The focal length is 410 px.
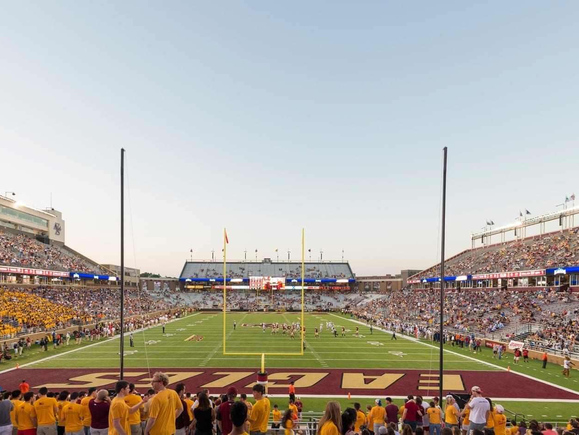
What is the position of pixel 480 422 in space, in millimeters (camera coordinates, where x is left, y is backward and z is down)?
(-3973, -8781, 4300)

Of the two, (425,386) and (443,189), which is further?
(425,386)

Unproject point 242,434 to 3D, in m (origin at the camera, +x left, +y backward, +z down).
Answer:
(0.57, -4.84, 2.60)

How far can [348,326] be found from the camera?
47764 mm

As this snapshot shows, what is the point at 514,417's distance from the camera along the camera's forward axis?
14777 mm

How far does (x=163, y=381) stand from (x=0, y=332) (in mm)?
29740

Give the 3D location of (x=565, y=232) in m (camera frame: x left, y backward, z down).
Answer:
(-32.45, -50.06, 1.72)

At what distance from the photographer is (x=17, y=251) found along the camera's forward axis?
46.4m

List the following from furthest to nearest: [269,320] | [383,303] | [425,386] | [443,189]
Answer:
[383,303], [269,320], [425,386], [443,189]

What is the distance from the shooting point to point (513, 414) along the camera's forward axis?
15.4 metres

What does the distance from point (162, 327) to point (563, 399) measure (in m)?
35.5

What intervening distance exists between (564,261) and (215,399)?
1605 inches

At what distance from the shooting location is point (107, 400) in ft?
22.1

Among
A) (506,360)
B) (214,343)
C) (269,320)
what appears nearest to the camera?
(506,360)

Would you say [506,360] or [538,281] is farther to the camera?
[538,281]

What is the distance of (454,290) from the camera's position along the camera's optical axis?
5675cm

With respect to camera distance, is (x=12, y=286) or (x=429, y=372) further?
(x=12, y=286)

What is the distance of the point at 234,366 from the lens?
77.7ft

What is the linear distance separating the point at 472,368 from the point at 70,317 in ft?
114

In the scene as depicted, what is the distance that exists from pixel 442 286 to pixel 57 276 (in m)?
48.0

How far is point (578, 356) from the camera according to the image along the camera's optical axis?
84.5 feet

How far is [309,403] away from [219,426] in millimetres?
7763

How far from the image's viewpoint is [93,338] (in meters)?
34.5
